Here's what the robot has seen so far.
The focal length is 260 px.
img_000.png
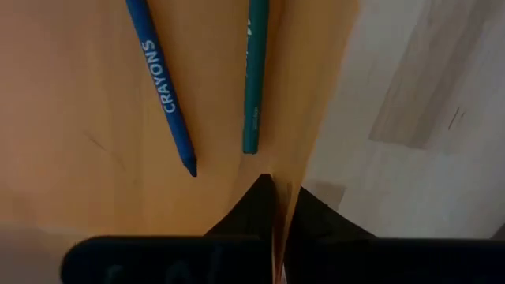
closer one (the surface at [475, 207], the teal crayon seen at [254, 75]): the teal crayon seen at [254, 75]
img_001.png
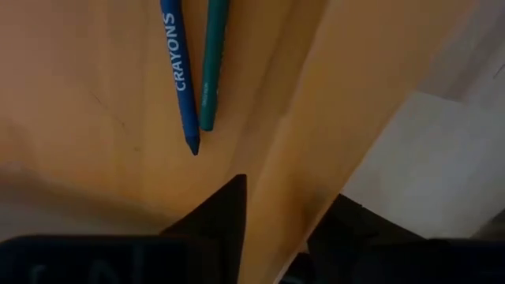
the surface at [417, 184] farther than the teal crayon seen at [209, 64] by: 0.031 metres
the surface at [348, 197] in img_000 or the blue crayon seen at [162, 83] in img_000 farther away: the surface at [348, 197] in img_000
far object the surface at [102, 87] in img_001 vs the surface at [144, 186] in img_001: the surface at [144, 186] in img_001
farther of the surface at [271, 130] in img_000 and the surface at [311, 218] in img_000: the surface at [271, 130] in img_000
